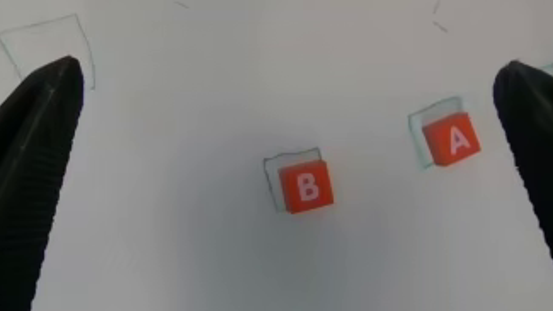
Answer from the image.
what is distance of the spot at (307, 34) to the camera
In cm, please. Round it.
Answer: 38 cm
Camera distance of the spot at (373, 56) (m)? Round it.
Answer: 0.39 m
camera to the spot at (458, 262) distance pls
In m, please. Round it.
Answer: 0.41 m
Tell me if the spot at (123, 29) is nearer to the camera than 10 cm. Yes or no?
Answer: No
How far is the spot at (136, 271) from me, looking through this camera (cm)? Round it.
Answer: 36 cm
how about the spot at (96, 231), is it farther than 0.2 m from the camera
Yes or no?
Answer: Yes
